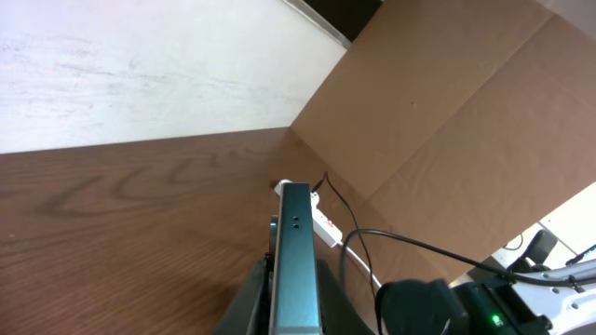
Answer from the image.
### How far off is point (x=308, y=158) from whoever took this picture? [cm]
109.9 centimeters

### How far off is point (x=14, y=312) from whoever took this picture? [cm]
29.0 centimeters

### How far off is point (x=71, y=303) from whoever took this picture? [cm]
32.2 centimeters

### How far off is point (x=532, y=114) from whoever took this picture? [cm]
86.4 centimeters

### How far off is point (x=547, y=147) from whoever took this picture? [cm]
86.3 centimeters

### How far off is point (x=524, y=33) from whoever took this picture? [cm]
83.4 centimeters

